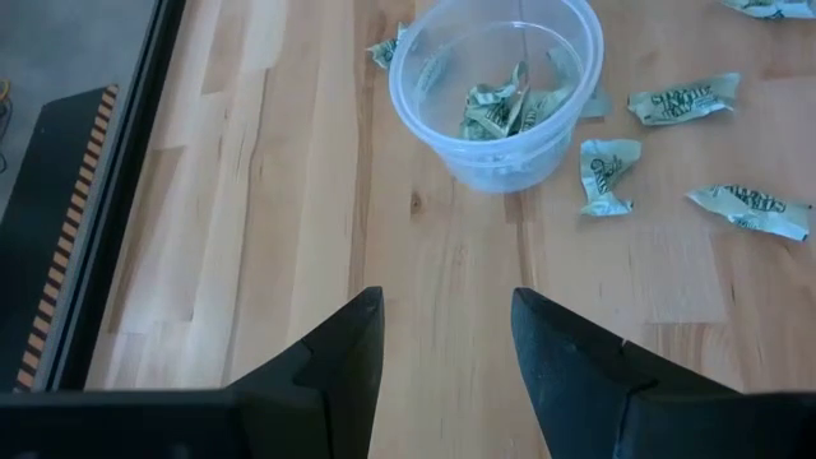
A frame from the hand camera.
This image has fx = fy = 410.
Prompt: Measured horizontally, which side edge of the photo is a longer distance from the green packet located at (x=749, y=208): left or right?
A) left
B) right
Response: A)

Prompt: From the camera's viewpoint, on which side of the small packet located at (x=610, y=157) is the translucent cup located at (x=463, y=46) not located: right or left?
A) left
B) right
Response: B)

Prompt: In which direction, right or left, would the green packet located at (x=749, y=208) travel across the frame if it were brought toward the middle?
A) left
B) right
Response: A)

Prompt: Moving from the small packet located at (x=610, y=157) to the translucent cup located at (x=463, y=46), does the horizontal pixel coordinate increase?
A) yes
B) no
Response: B)

